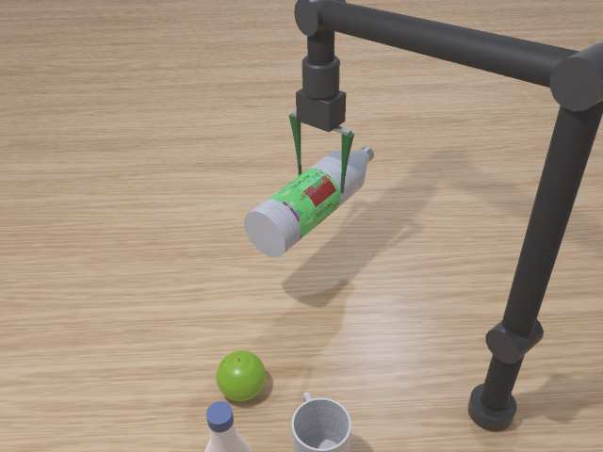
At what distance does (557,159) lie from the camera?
0.61m

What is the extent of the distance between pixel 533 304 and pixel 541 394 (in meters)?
0.29

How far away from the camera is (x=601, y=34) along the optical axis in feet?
7.09

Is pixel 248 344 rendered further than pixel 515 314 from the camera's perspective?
Yes

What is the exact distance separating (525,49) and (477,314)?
0.60m

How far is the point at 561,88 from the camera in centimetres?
56.0

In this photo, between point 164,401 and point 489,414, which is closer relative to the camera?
point 489,414

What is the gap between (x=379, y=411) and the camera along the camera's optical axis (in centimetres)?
91.7

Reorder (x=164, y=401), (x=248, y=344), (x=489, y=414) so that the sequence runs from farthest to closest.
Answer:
(x=248, y=344) → (x=164, y=401) → (x=489, y=414)

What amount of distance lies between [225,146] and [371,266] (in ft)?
1.99

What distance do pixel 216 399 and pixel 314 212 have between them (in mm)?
348

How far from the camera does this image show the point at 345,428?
819 millimetres

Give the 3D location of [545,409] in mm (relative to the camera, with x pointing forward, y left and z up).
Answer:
(914, -390, -292)

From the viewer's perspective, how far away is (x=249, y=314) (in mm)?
1085

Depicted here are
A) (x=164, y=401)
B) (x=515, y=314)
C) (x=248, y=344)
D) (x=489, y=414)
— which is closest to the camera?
(x=515, y=314)

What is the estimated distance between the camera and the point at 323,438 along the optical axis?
0.88m

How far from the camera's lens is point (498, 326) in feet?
2.57

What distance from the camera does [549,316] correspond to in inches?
41.95

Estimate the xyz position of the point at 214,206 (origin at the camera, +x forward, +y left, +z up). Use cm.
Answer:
(135.6, 20.6, 4.6)

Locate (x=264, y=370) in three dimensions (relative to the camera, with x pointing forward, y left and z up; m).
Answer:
(0.924, 0.060, -0.233)

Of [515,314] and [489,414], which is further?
[489,414]

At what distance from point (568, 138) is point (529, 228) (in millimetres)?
128

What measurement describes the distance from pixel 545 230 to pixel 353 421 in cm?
43.8
